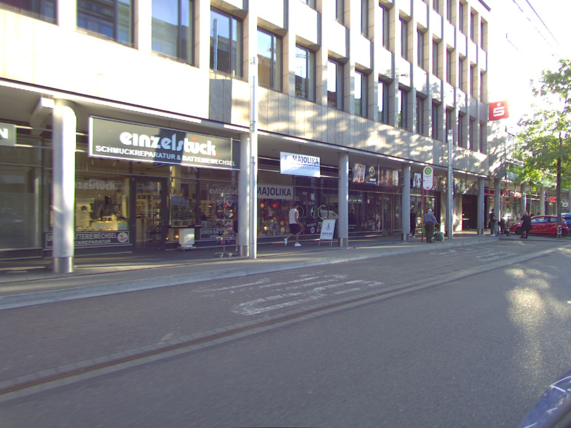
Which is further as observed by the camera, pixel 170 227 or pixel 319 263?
pixel 170 227

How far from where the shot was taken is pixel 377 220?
2187 centimetres

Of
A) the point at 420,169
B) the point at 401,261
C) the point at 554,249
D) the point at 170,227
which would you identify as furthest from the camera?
the point at 420,169

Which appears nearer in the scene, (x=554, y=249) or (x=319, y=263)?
(x=319, y=263)

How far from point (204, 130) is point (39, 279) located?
606cm

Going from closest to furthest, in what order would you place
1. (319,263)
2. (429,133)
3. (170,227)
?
(319,263)
(170,227)
(429,133)

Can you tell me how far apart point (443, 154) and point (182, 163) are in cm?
1554

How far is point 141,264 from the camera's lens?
913 cm

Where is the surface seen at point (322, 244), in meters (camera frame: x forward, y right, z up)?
(14.74, 1.51, -1.23)

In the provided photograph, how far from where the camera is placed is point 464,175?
84.2 ft

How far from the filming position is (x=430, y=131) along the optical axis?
19567mm

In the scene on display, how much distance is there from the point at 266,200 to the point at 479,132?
1538 centimetres

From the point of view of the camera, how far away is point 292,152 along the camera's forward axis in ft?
42.1

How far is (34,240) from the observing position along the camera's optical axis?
1022 centimetres

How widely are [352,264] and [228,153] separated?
4945 mm

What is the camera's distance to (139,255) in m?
11.0

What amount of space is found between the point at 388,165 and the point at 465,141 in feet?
21.7

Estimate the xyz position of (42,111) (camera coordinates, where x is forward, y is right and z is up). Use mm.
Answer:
(7794, -5450, 2223)

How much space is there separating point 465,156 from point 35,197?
22.1 meters

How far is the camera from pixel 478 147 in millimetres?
23614

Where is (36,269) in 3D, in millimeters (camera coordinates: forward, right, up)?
(8071, -5773, -1246)

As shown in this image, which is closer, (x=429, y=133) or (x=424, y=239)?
(x=424, y=239)

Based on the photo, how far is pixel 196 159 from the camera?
10.2m
